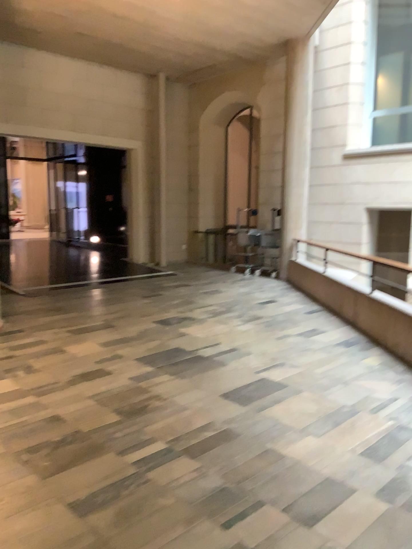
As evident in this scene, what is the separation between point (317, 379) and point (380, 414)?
2.43 ft

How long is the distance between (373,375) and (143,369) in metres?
2.12

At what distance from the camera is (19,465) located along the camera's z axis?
270cm

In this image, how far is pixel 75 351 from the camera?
471cm

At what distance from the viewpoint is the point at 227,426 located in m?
3.21

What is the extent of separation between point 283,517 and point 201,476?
1.75 feet

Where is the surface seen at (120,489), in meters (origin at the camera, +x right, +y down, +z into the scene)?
(-0.47, 1.17, 2.48)

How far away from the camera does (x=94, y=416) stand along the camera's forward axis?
3.34 metres

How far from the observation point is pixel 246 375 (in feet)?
13.7

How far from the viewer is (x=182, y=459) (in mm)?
2787

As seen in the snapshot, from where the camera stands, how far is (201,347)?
16.1ft

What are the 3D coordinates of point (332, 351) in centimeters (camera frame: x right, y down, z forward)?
(133, 83, 483)

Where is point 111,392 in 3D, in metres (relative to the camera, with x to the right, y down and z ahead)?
(-0.78, 0.98, 3.75)

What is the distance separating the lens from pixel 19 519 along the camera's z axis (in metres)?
2.25

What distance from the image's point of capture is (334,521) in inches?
88.2

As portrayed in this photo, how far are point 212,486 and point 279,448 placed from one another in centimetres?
60

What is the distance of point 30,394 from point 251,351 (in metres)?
2.19
